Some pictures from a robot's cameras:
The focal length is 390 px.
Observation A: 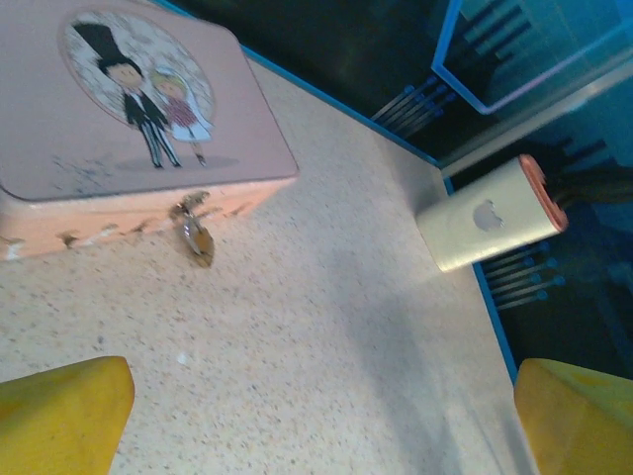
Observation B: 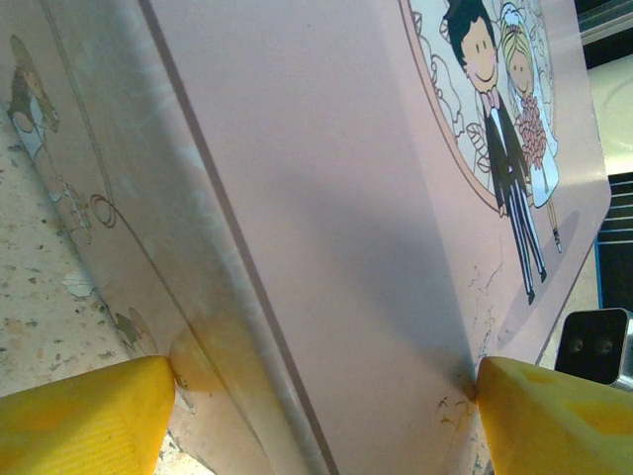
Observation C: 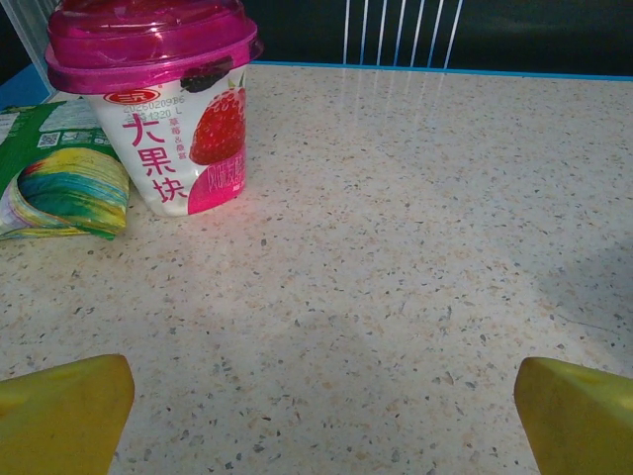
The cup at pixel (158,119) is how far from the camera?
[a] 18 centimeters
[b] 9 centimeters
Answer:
a
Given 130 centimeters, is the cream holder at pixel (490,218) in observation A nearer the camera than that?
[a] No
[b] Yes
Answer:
b
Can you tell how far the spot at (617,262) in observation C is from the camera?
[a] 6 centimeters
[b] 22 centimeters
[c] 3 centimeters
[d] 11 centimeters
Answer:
b
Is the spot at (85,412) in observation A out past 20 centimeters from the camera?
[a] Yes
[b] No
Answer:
b
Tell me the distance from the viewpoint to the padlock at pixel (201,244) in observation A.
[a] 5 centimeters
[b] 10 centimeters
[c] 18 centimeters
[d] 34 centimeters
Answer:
d
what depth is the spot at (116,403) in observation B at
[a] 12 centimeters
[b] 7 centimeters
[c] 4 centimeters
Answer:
b
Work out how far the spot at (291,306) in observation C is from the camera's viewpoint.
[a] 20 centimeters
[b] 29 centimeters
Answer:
a
